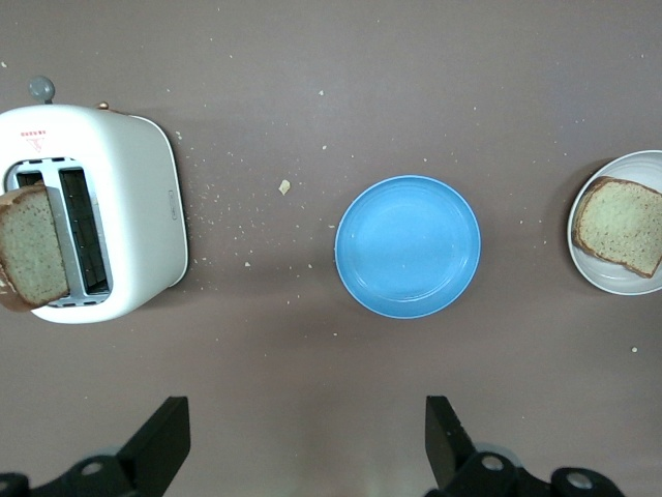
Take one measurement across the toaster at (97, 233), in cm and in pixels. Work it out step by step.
Physical span: about 21.3 cm
Edge pixels: (75, 106), (112, 318)
Span in the image = sqrt((112 - 75)^2 + (318 - 106)^2) = 215 px
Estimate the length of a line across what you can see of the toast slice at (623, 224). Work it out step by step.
Physical span: about 10.7 cm
Edge pixels: (608, 260), (640, 184)
Span in the image = sqrt((640 - 608)^2 + (260 - 184)^2) = 82 px
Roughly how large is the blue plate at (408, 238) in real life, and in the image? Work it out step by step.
Physical span: about 19.9 cm
Edge pixels: (356, 298), (460, 194)
Span in the image = sqrt((460 - 356)^2 + (298 - 194)^2) = 147 px
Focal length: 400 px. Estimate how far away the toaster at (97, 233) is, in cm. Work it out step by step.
Distance = focal length * physical span / span in the image = 400 * 21.3 / 215 = 39.6 cm
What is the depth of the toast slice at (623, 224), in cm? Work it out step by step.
Distance = focal length * physical span / span in the image = 400 * 10.7 / 82 = 52.2 cm
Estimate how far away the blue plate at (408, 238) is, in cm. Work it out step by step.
Distance = focal length * physical span / span in the image = 400 * 19.9 / 147 = 54.1 cm
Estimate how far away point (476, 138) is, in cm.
53.8
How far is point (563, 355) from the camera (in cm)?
60.3
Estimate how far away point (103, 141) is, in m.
0.386
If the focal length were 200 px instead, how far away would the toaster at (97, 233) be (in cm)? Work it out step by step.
Distance = focal length * physical span / span in the image = 200 * 21.3 / 215 = 19.8 cm
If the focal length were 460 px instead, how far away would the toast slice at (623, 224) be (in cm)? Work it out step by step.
Distance = focal length * physical span / span in the image = 460 * 10.7 / 82 = 60.0 cm
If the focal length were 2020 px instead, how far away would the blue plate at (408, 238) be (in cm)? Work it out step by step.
Distance = focal length * physical span / span in the image = 2020 * 19.9 / 147 = 273.5 cm
